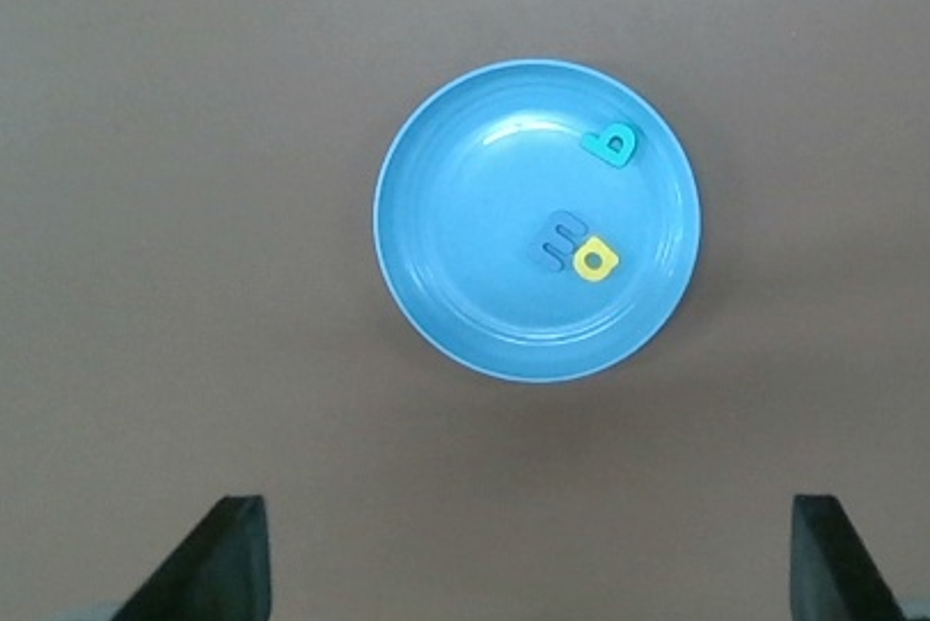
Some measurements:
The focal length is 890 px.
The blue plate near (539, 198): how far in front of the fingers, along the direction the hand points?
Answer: 394 mm
